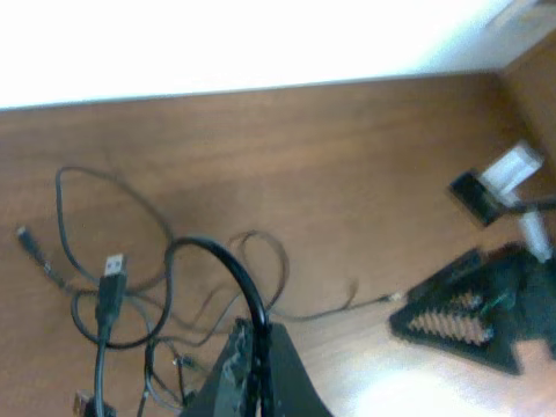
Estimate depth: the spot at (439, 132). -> Roughly 0.744 metres.
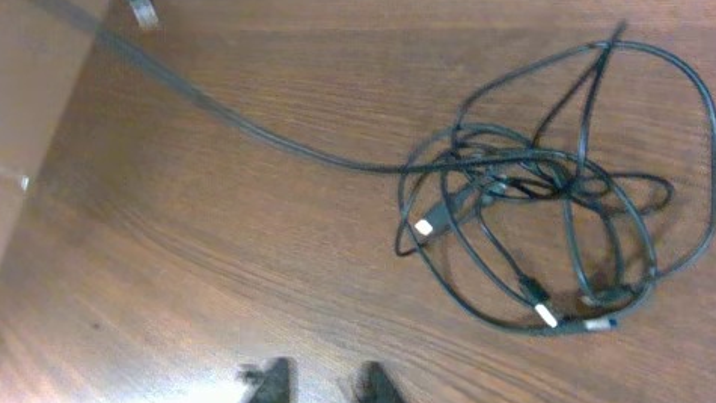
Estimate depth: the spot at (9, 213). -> Roughly 0.754 metres.
